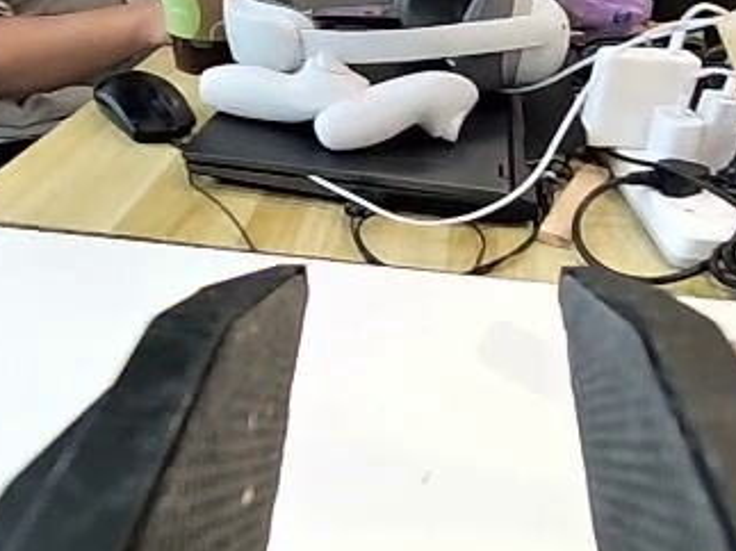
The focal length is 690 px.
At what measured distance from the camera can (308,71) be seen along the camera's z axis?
0.529 meters

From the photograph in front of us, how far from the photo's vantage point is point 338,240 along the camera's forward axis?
47.5 cm

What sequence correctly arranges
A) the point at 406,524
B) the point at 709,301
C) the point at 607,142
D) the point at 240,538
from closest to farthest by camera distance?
the point at 240,538
the point at 406,524
the point at 709,301
the point at 607,142

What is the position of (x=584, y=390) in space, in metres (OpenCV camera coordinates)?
(0.028, 0.015, 0.088)

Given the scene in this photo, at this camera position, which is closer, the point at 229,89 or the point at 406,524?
the point at 406,524

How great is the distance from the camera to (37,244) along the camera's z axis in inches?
17.64

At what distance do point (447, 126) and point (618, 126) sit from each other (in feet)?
0.451

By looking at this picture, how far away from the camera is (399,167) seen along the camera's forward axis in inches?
20.13

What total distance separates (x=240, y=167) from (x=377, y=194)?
10.3 centimetres

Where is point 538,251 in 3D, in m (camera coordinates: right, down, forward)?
(0.120, -0.017, 0.473)

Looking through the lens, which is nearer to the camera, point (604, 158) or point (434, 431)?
point (434, 431)

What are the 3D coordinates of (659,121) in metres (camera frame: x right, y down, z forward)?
(0.224, -0.119, 0.511)

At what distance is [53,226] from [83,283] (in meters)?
0.080

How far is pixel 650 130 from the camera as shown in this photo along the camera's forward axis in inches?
20.57

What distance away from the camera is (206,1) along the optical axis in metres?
0.664

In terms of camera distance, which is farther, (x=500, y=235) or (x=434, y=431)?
(x=500, y=235)

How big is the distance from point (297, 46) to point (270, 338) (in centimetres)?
49.1

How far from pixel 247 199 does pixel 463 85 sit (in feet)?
0.614

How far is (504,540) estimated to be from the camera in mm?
281

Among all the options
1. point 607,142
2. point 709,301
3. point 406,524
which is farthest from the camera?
point 607,142

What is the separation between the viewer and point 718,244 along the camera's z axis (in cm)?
44.1

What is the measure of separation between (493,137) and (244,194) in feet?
0.675

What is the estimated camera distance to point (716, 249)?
44.1cm
